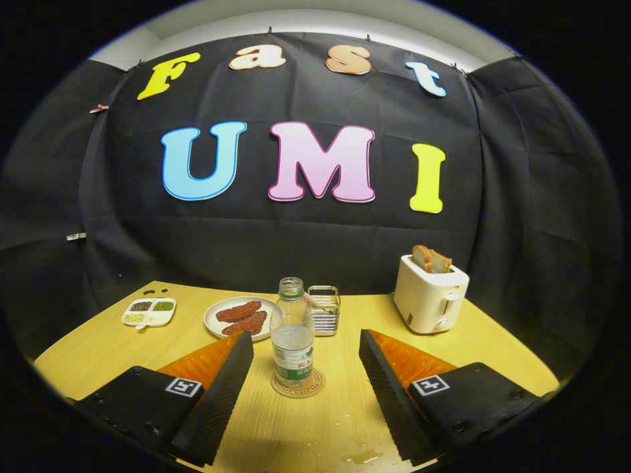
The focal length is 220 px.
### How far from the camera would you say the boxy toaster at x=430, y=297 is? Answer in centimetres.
40

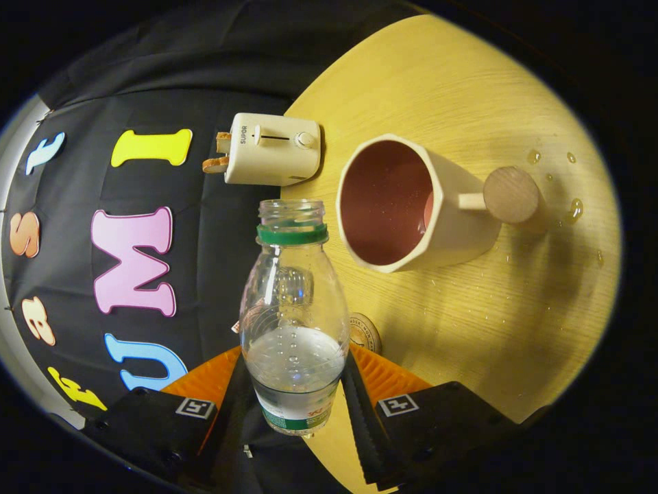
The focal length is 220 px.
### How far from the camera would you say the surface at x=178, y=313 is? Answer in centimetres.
53

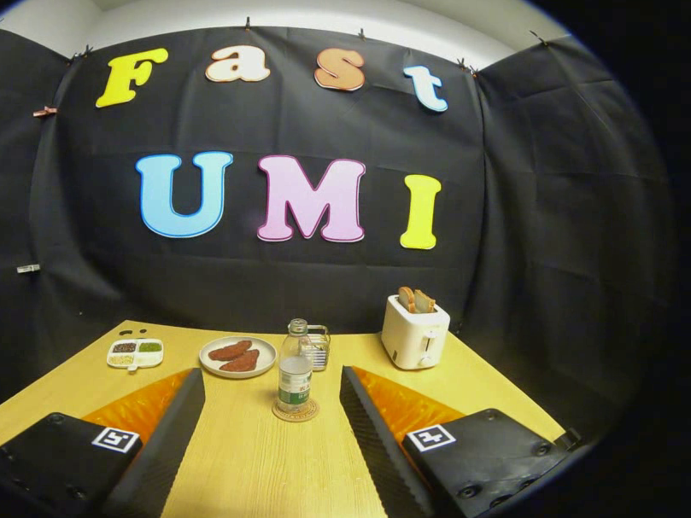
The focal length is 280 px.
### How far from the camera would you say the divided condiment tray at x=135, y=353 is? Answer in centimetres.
53

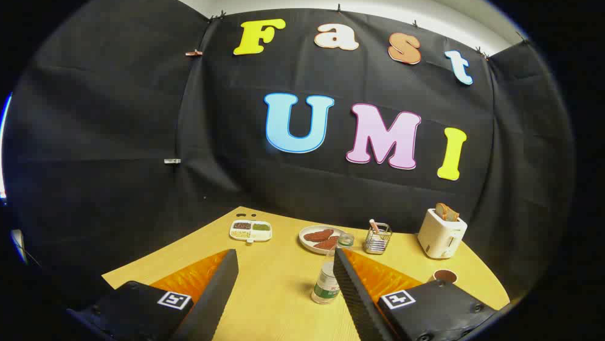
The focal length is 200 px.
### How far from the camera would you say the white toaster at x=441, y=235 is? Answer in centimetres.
54

